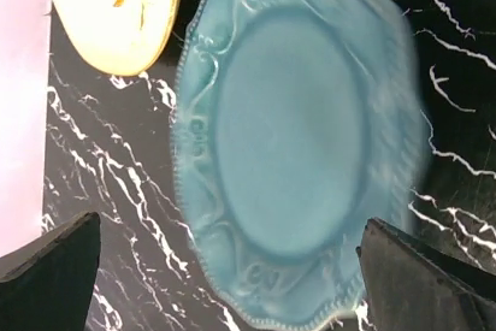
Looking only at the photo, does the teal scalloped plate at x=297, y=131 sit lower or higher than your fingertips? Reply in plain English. The teal scalloped plate at x=297, y=131 is higher in the photo.
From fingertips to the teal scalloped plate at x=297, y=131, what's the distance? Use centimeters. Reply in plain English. The teal scalloped plate at x=297, y=131 lies roughly 12.4 centimeters from the fingertips.
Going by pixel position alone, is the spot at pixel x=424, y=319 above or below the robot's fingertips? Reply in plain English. The spot at pixel x=424, y=319 appears below the robot's fingertips in the picture.
